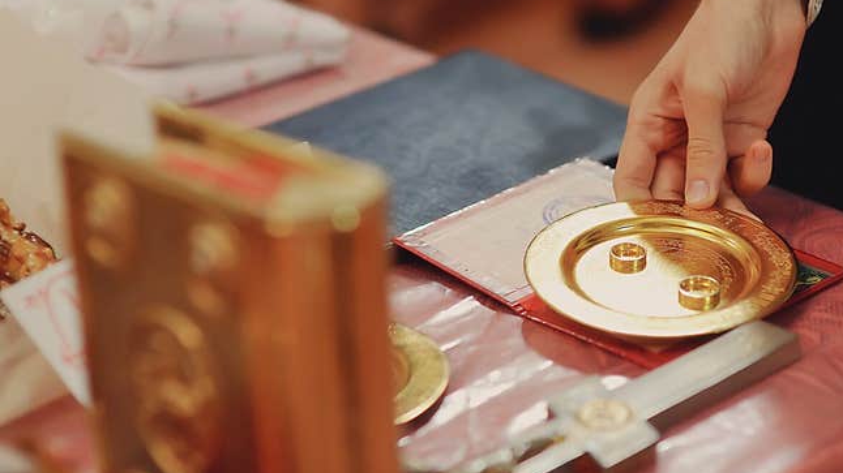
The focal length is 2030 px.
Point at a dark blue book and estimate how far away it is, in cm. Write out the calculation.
Location: (462, 132)
Opposite edges: (272, 129), (624, 121)
Size in pixels = sqrt((624 - 272)^2 + (129 - 121)^2) = 352 px
Actual size: about 28.3 cm
Distance from the camera = focal length * actual size / size in pixels = 2030 * 28.3 / 352 = 163.2 cm
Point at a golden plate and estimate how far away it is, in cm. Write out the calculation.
Location: (659, 269)
Opposite edges: (523, 266), (795, 274)
Size in pixels = sqrt((795 - 523)^2 + (274 - 266)^2) = 272 px
Actual size: about 17.0 cm
Distance from the camera = focal length * actual size / size in pixels = 2030 * 17.0 / 272 = 126.9 cm
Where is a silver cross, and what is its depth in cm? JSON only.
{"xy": [578, 442], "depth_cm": 111.2}
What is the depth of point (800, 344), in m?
1.212
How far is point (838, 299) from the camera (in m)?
1.274
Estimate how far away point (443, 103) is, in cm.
166.8
